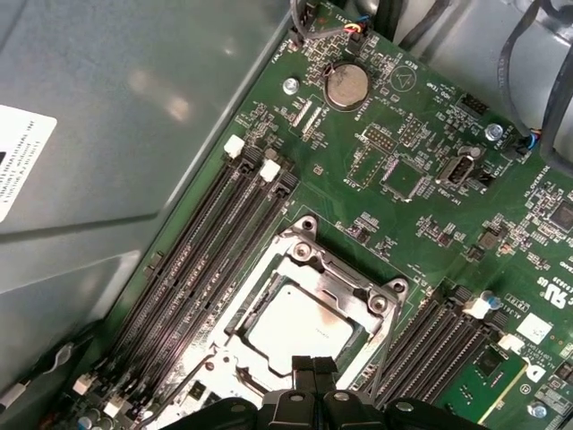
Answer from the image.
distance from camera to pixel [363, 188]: 17.7 cm
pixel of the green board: [422, 135]
